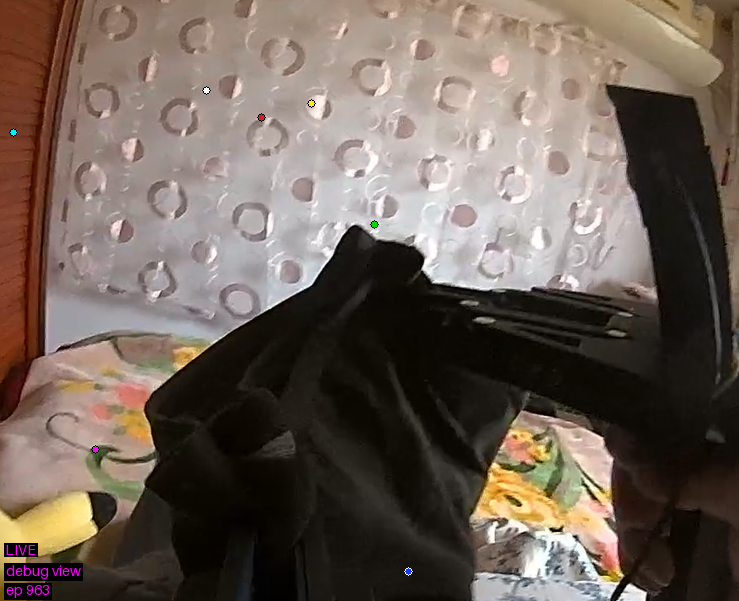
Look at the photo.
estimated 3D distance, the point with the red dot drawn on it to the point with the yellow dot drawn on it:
0.19 m.
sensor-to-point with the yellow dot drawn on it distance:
1.78 m.
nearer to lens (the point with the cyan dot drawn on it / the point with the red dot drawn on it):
The point with the cyan dot drawn on it.
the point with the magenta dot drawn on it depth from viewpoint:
0.65 m.
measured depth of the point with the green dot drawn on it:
1.93 m.
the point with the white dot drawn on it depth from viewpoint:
1.72 m.
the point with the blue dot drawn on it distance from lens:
0.14 m.
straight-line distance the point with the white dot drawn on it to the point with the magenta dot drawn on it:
1.46 m.
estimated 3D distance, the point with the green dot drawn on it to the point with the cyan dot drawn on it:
1.35 m.
